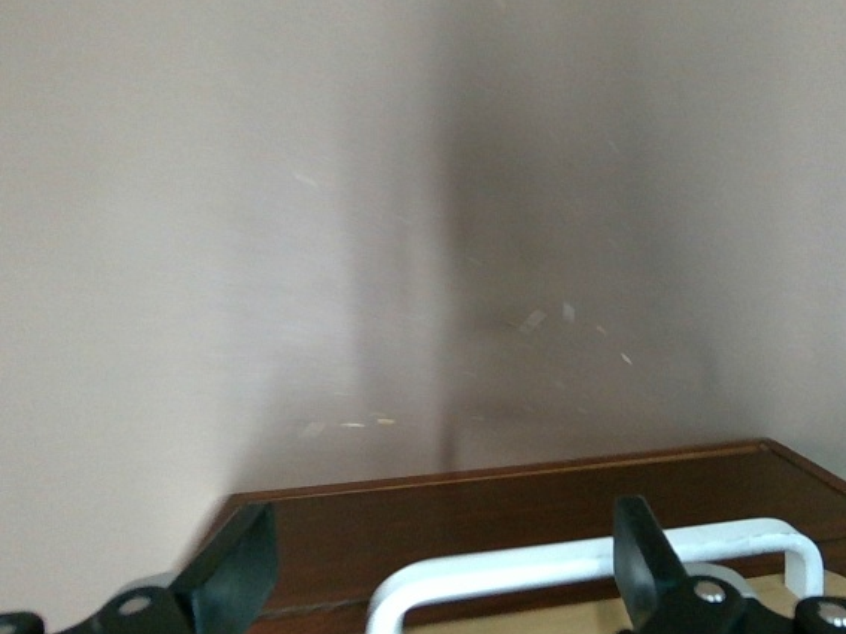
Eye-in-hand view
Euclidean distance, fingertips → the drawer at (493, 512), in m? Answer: From the end effector fingertips to the drawer at (493, 512) it is 0.154m.
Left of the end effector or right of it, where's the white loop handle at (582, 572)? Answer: Relative to the gripper, the white loop handle at (582, 572) is on the right.
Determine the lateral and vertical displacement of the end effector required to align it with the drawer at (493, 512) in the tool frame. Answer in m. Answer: To center the drawer at (493, 512) on the tool axis, the gripper moves 0.016m right and 0.063m down.
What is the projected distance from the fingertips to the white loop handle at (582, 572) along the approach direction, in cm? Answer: The axial distance from the jaws to the white loop handle at (582, 572) is 3.9cm.
